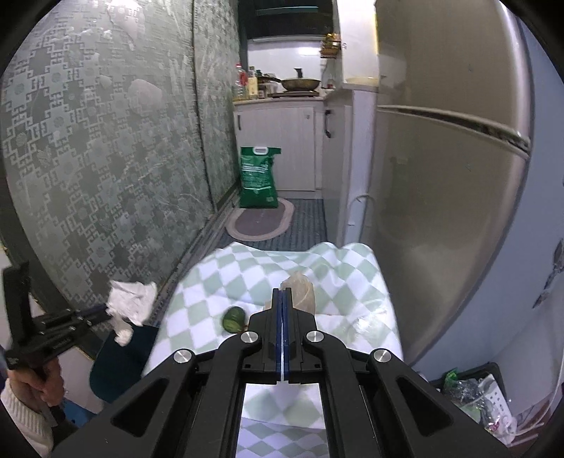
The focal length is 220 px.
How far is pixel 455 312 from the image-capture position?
178 mm

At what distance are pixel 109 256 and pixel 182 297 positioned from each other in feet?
1.259

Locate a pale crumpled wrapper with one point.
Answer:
[300, 290]

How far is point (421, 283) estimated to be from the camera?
256mm

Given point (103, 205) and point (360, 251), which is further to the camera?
point (103, 205)

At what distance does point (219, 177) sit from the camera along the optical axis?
1.246 m

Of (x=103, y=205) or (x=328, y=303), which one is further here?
(x=103, y=205)

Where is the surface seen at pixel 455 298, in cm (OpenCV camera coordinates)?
(19.3, 6.7, 17.5)

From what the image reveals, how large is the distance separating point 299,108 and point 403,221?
116.8 centimetres

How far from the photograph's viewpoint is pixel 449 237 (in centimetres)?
18.7

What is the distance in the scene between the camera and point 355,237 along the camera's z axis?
64.5 centimetres

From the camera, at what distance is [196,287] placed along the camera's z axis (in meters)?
0.281

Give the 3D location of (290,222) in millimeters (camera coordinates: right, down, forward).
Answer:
(58, -89, 1291)

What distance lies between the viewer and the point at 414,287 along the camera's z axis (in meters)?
0.279

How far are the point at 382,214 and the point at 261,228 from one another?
868 mm

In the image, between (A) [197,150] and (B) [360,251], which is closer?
(B) [360,251]

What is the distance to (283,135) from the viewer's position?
1.304 metres

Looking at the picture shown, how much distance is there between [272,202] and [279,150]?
0.358 m
